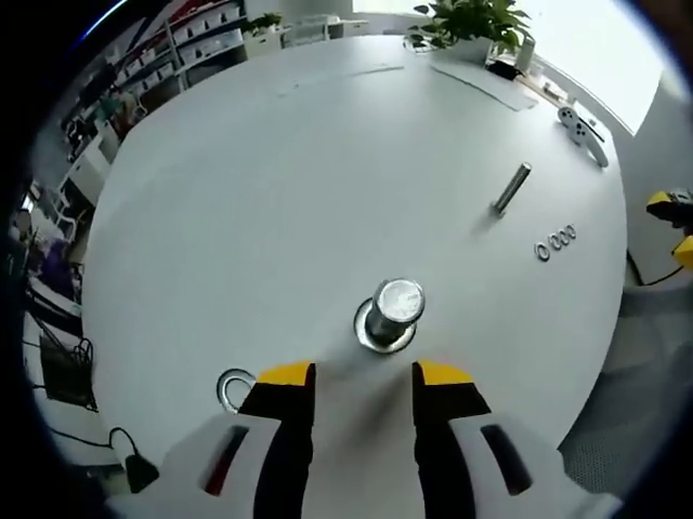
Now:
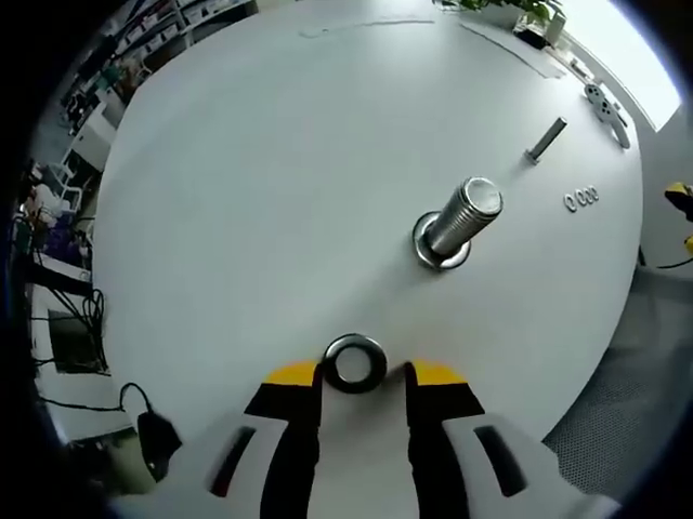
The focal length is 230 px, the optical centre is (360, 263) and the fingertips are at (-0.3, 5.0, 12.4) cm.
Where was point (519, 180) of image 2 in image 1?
[484, 235]
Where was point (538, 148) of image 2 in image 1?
[502, 200]
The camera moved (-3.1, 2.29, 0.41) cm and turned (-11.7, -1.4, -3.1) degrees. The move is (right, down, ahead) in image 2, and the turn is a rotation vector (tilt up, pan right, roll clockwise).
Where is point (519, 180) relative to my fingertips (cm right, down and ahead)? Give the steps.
Same point in image 1: (484, 235)
Lens distortion: too large to triangulate
Depth ≈ 15.5 cm
Right of the camera ≈ 13.8 cm
Down from the camera ≈ -7.2 cm
Offset = (right, down, depth) - fingertips = (13.8, -7.2, 15.5) - (-0.3, 5.0, 12.4) = (14.1, -12.2, 3.1) cm
Between the fingers? no
